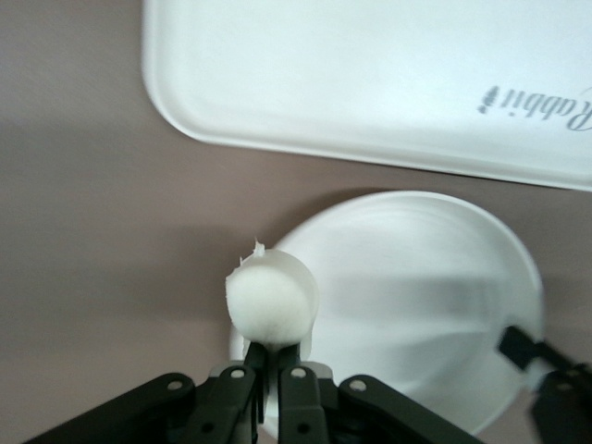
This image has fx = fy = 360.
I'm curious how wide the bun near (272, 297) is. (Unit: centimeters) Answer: 3.5 centimeters.
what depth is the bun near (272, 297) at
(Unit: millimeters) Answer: 134 millimeters.
